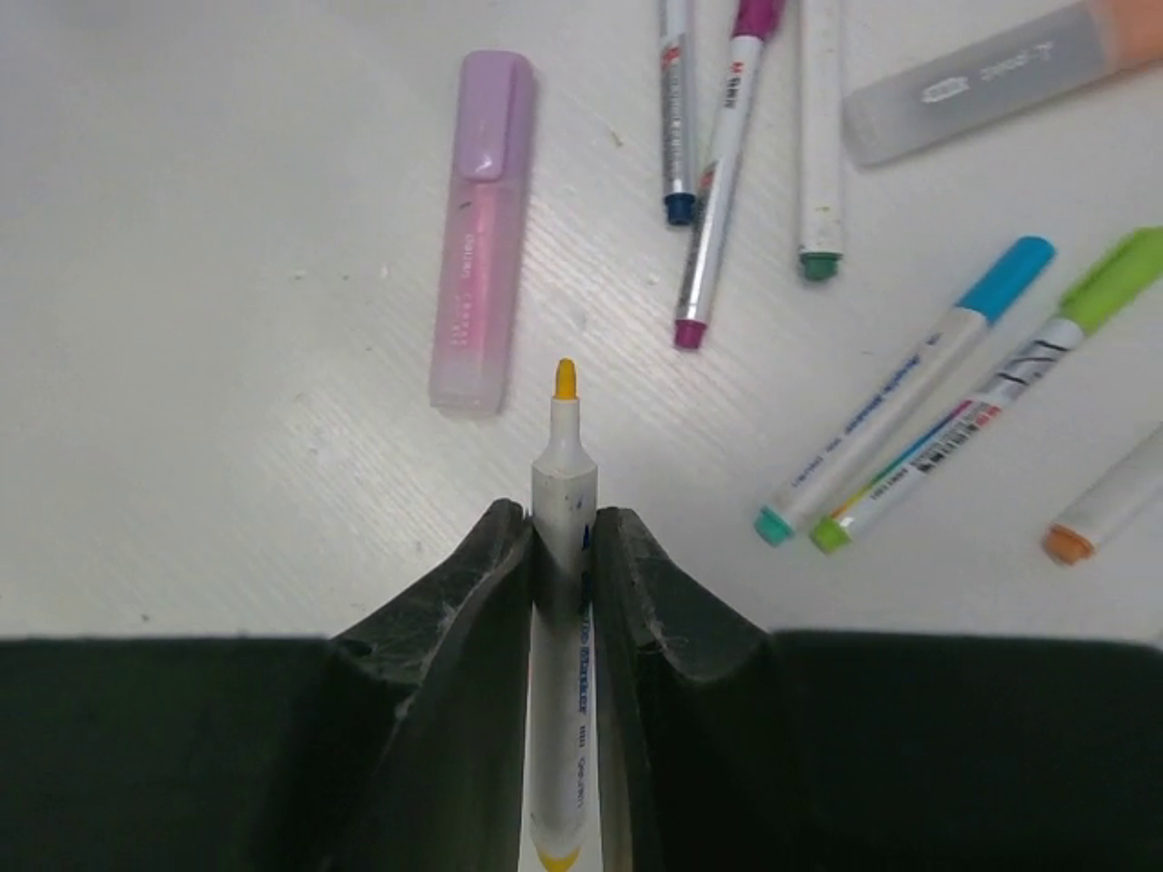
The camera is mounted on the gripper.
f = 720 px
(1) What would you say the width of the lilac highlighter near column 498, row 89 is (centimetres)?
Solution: 2.4
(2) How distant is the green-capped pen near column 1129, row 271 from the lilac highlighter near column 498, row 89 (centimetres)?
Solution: 19.9
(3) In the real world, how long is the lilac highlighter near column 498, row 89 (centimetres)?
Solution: 11.5
